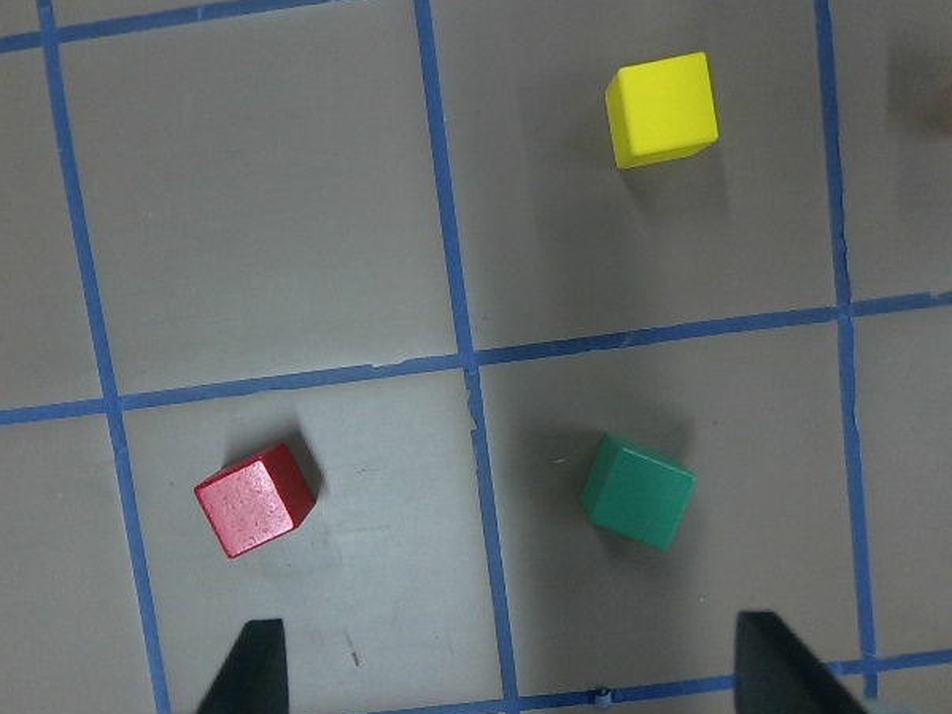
Approach-axis distance from fingertips to the green cube at 636,495, please.
=> 10.7 in from the fingertips.
how far away is the red block at 258,500 from the camera in this shot
=> Around 17.5 in.
Need to align with the yellow cube at 660,105: what's my horizontal and vertical correction?
=> It needs 4.1 in right and 6.9 in up.
How far away from the viewer does the yellow cube at 660,105 sit?
=> Depth: 16.4 in.
Which direction and how far sideways to align the fingertips with the green cube at 636,495?
=> Roughly 3.8 in right.
